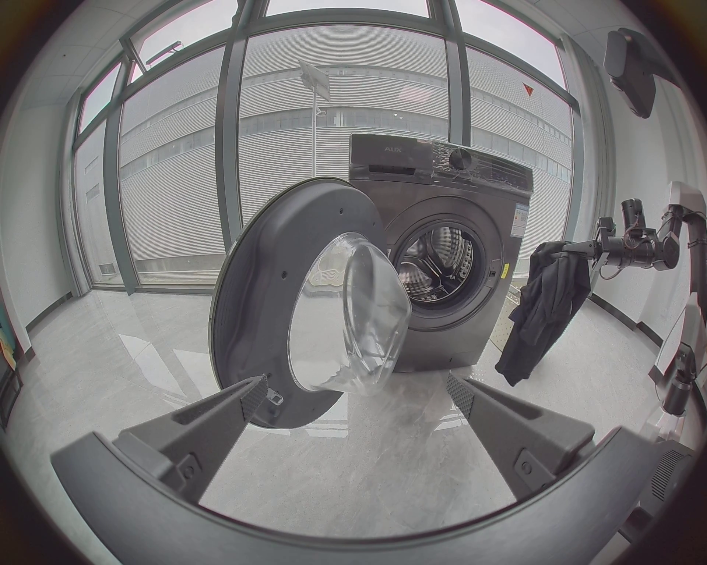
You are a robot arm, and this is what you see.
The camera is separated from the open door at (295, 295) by 21.6 cm.
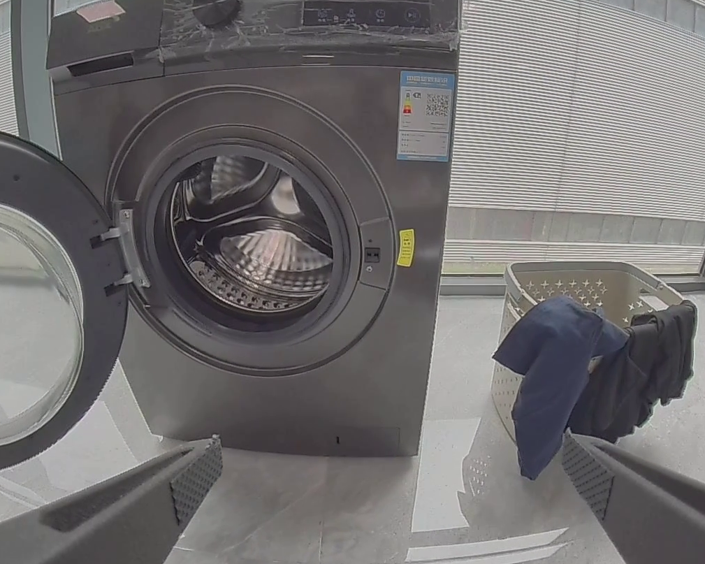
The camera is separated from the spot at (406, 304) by 53.6 cm.
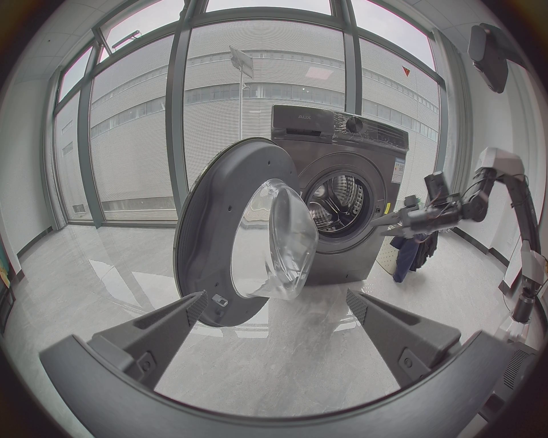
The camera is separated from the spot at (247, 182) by 23.1 cm.
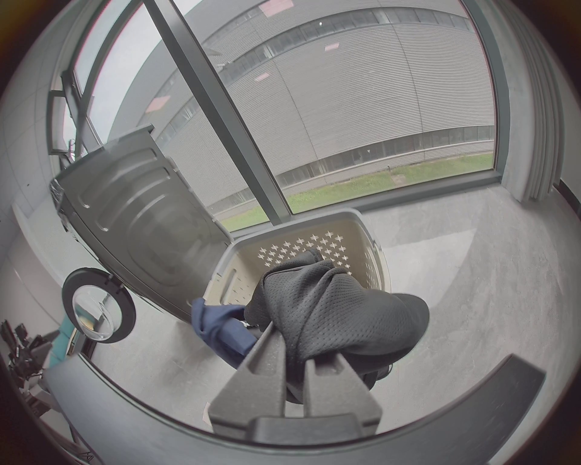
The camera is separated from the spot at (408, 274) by 48.7 cm.
